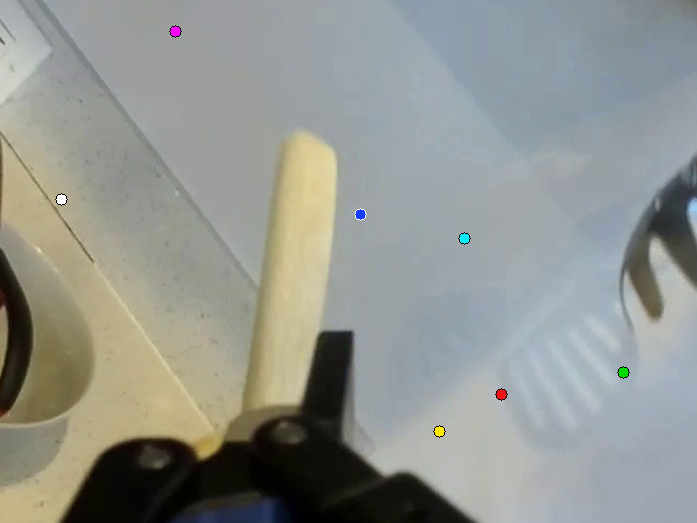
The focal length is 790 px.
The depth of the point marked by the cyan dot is 0.608 m.
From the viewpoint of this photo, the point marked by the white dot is 0.703 m away.
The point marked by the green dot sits 0.576 m from the camera.
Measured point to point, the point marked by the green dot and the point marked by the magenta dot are 0.457 m apart.
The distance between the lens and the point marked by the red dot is 0.601 m.
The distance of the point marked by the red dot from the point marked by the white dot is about 0.412 m.
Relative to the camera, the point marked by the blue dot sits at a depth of 0.631 m.
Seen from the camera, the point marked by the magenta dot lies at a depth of 0.676 m.
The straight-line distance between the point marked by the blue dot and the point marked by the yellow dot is 0.183 m.
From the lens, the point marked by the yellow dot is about 0.614 m away.
